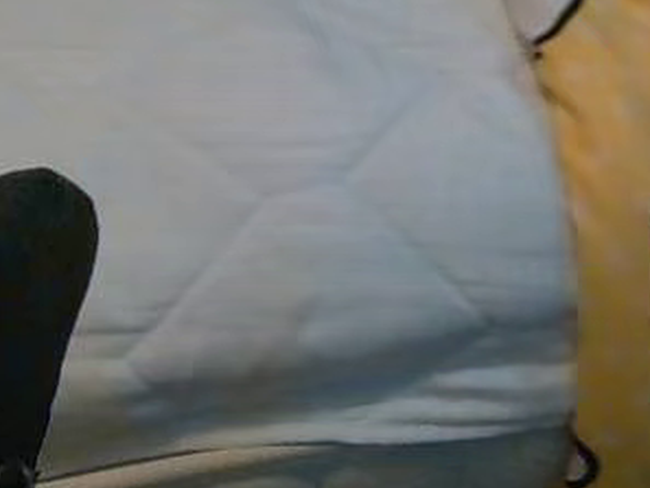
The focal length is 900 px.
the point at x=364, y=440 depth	39.6 cm.
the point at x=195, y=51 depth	42.7 cm.
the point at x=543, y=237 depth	38.4 cm.
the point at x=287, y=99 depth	40.7 cm.
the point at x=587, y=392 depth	39.9 cm.
